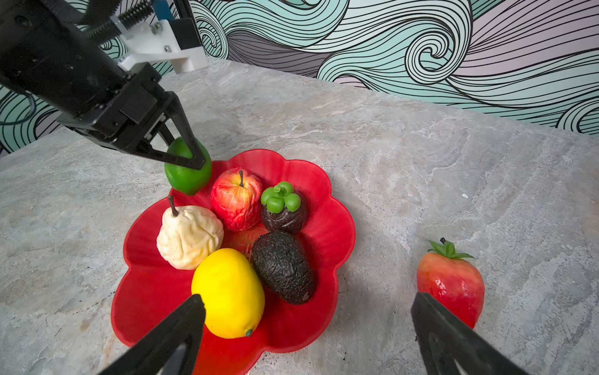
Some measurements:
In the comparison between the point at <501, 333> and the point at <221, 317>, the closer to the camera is the point at <221, 317>.
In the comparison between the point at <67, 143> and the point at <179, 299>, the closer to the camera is the point at <179, 299>.
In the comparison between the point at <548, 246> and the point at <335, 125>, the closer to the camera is the point at <548, 246>.
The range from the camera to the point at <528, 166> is 35.7 cm.
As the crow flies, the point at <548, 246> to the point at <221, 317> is 39.4 cm.
